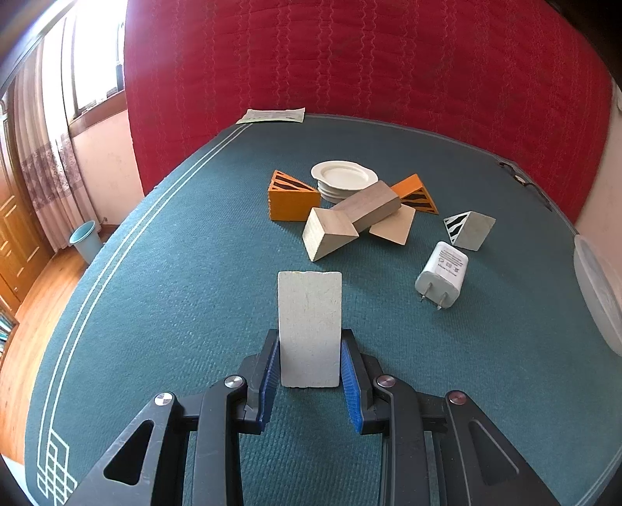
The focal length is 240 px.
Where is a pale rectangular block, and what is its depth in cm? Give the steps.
Pixel: (310, 297)
Edges: (278, 329), (341, 329)
Size in the image = 341 - 278 = 63 px
Physical size ≈ 2.9 cm
Depth = focal length · physical size / size in the image = 240 · 2.9 / 63 = 11.0 cm
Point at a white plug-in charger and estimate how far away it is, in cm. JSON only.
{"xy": [439, 281], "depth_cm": 14.1}
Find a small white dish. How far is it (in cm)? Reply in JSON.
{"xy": [342, 174], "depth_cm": 22.5}
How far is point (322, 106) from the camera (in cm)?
48.4
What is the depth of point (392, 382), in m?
0.076
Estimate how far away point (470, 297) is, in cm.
15.6
